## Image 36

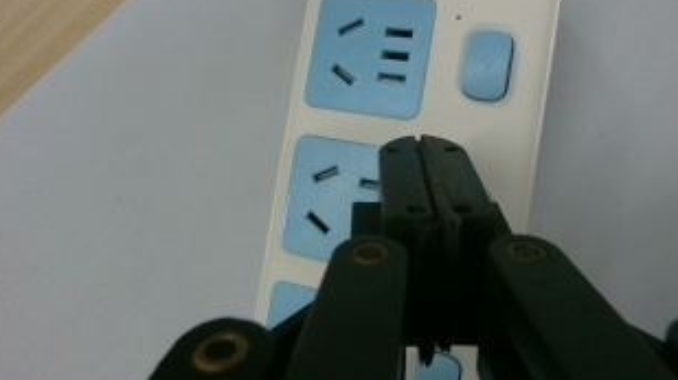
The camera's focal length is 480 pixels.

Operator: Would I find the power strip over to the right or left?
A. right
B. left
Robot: A.
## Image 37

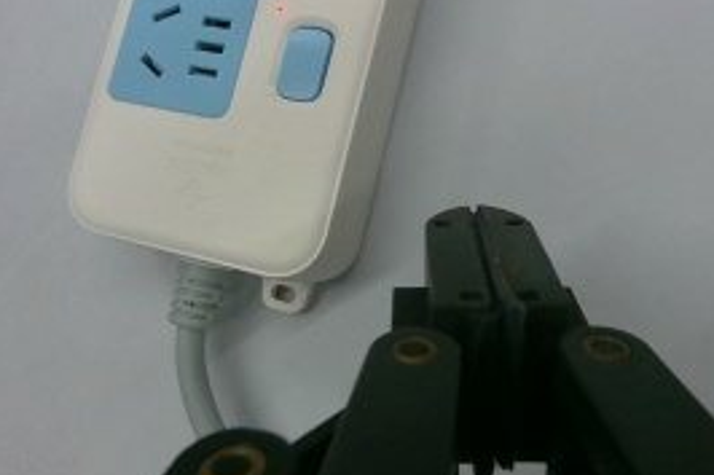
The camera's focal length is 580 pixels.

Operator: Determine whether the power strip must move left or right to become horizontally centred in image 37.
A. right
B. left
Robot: A.
